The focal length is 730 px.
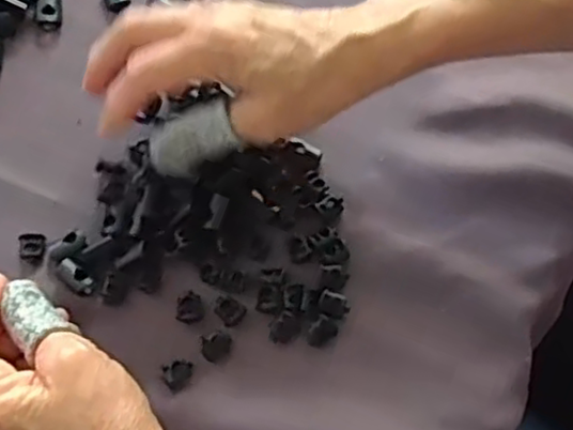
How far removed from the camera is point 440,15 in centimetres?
32.6

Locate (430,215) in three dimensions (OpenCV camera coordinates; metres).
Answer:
(0.078, 0.000, 0.395)

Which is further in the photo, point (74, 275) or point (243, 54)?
point (74, 275)

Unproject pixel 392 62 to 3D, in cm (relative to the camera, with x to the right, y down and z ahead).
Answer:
(4.8, -6.9, 33.2)

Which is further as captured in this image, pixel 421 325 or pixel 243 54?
pixel 421 325

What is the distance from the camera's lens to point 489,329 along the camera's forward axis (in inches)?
14.56

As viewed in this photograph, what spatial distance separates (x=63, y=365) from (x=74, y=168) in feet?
0.438

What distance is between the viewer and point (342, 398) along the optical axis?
0.362m

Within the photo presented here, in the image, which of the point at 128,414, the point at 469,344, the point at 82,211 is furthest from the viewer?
the point at 82,211

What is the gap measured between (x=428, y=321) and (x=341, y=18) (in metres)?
0.156

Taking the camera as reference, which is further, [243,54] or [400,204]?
[400,204]

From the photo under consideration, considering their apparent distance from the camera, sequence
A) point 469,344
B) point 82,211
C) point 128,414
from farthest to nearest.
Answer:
point 82,211
point 469,344
point 128,414

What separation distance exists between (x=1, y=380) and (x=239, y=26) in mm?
184

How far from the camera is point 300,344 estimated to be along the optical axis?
371 millimetres

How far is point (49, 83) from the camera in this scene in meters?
0.428

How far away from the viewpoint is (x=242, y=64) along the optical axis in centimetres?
32.4

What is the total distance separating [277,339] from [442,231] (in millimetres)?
105

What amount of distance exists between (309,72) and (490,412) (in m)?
0.188

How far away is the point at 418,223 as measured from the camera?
393 mm

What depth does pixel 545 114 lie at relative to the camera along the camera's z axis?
40.8 centimetres

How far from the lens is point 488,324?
0.370 metres

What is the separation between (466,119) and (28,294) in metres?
0.249

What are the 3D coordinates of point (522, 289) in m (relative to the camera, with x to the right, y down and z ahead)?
(0.122, 0.039, 0.376)
